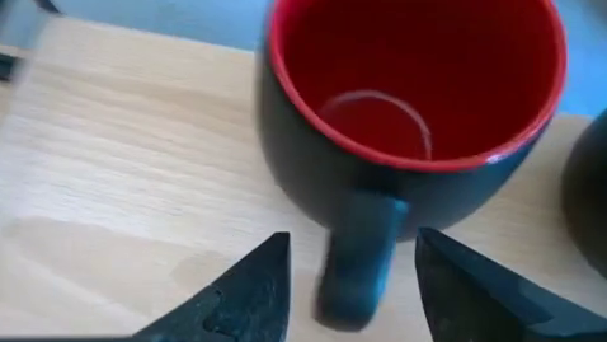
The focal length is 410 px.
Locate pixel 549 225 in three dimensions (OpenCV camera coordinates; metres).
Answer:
(0.125, 0.028, 0.204)

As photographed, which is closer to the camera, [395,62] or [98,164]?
[395,62]

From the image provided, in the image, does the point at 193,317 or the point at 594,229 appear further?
the point at 594,229

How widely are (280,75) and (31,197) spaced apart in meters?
0.164

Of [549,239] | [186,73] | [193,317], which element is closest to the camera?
[193,317]

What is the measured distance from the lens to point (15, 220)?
205mm

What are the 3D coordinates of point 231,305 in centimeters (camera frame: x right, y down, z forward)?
(-1.1, 2.2, 6.6)

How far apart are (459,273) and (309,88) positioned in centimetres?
11.2

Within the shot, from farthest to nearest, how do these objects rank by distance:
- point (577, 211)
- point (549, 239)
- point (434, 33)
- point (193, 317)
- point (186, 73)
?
point (186, 73)
point (549, 239)
point (577, 211)
point (434, 33)
point (193, 317)

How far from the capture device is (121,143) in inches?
8.53

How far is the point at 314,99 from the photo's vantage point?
7.02 inches

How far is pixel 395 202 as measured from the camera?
11.6 centimetres

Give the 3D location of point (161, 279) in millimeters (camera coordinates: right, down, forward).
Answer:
(-67, 51, 196)

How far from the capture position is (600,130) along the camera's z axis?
0.174 metres

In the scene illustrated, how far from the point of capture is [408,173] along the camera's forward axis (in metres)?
0.111

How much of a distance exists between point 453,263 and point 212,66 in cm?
18.3

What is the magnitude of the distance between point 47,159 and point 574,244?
0.888 ft

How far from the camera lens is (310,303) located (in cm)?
19.3

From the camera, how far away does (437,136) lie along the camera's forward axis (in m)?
0.176

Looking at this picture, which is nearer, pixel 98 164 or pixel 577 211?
pixel 577 211

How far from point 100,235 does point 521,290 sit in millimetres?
190

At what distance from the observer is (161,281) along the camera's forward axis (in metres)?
0.196

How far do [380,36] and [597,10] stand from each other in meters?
1.223
